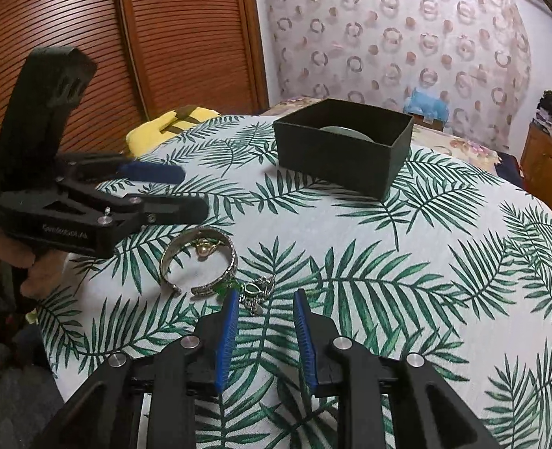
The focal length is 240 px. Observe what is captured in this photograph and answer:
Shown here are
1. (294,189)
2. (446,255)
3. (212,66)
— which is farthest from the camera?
(212,66)

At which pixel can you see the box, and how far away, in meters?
(342,148), 0.213 meters

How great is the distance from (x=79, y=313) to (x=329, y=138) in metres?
0.279

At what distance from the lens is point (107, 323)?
0.143 meters

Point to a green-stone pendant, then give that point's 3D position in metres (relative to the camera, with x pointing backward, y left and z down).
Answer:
(255,290), at (-0.161, 0.014, 0.045)

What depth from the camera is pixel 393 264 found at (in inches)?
6.48

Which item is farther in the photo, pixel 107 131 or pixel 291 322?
pixel 107 131

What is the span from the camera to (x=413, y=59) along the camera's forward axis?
138.2cm

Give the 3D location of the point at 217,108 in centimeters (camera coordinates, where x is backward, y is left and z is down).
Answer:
(-112.4, 29.5, -59.8)

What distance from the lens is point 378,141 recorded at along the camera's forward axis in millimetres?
295

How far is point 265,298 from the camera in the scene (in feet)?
0.512

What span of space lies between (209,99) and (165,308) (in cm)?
115.7

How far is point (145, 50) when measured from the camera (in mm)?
659

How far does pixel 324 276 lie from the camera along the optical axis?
0.164 meters

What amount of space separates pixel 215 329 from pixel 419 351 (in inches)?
4.69

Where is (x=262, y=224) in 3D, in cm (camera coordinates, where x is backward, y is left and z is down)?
(-21.1, 1.2, 0.0)

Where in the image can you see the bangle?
(200, 262)

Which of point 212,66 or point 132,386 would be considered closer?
point 132,386

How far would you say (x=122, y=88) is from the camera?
2.262 ft

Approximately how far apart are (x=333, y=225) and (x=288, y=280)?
6.6cm
